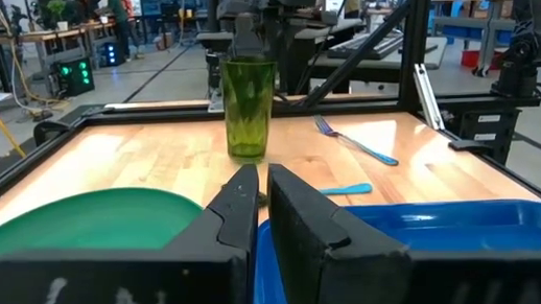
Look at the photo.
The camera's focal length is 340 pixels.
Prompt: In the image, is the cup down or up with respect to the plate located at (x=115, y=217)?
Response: up

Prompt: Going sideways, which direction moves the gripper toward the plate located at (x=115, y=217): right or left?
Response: left

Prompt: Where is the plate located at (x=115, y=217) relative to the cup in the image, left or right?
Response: left

